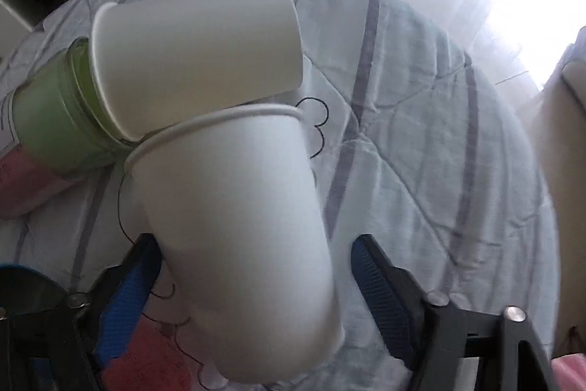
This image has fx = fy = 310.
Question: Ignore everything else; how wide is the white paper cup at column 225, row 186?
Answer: Just about 6 cm.

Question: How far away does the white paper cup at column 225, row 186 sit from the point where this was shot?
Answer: Looks like 9 cm.

